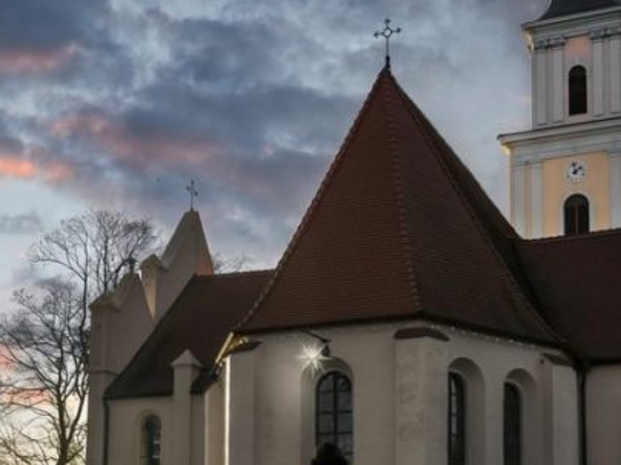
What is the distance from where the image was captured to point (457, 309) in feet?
105

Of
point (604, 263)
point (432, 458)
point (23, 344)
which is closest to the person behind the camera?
point (432, 458)

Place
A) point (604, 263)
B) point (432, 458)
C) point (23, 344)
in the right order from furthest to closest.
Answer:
point (23, 344)
point (604, 263)
point (432, 458)

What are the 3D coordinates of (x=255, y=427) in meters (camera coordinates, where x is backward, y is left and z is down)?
(-32.52, 1.18, 4.27)

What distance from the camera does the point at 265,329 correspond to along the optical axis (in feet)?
106

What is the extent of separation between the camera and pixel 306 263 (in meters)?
33.2

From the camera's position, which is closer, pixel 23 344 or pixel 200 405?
pixel 200 405

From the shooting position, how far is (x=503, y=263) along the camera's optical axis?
3508 centimetres

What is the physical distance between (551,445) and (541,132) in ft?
61.9

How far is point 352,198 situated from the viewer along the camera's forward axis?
111 feet

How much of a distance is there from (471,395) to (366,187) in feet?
17.6

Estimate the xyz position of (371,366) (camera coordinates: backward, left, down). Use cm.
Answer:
(-3137, -129, 284)

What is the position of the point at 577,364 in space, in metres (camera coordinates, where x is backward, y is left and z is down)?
(-35.08, -6.39, 3.17)

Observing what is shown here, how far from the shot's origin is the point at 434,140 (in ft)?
125

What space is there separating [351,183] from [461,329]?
15.5 ft

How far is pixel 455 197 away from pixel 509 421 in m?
5.59

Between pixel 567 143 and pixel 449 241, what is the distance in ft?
57.2

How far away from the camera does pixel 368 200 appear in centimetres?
3351

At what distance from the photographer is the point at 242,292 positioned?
1698 inches

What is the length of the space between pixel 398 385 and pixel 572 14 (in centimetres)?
2354

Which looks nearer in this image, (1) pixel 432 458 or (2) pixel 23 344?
(1) pixel 432 458

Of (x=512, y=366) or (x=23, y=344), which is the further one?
(x=23, y=344)

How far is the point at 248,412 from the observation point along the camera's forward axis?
32.4m
